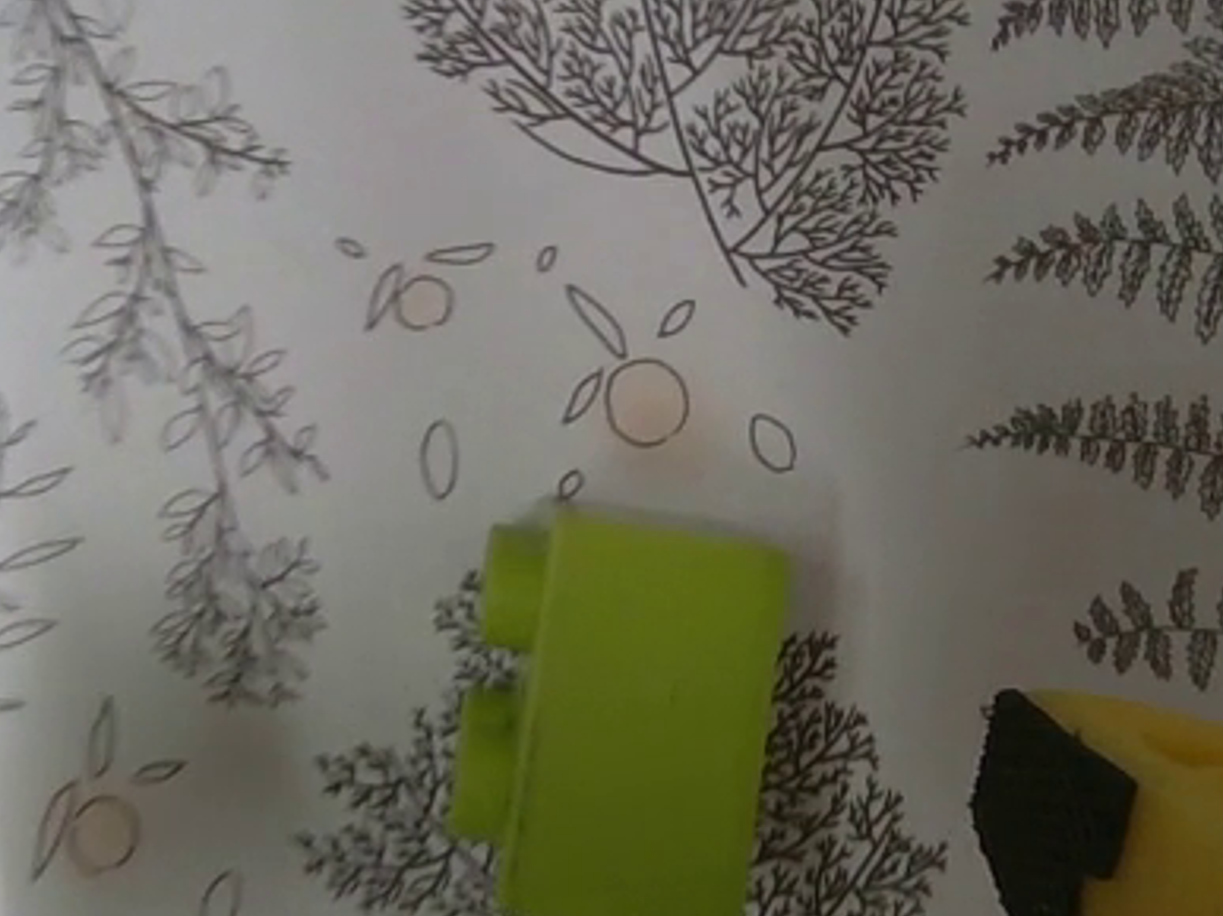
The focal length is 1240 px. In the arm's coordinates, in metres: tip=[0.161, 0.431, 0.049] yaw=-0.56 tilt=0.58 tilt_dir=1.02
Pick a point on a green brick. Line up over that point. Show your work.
Green brick: at (627, 728)
Spot straight below the gripper: (466, 732)
Offset right in the picture ≈ 0.013 m
Offset up in the picture ≈ 0.002 m
Picture right, in the arm's axes = (cos(yaw), sin(yaw)) = (cos(-0.56), sin(-0.56)) = (0.847, -0.531)
Picture up, in the arm's axes = (-sin(yaw), cos(yaw)) = (0.531, 0.847)
Move = offset right * picture right + offset up * picture up = 0.013 * (0.847, -0.531) + 0.002 * (0.531, 0.847) = (0.012, -0.005) m
New position = tip + move = (0.161, 0.431) + (0.012, -0.005) = (0.173, 0.426) m
Length of the move = sqrt(0.012^2 + (-0.005)^2) = 0.013 m
Lined up before the move (within 0.02 m)? 0.013 < 0.02, so yes
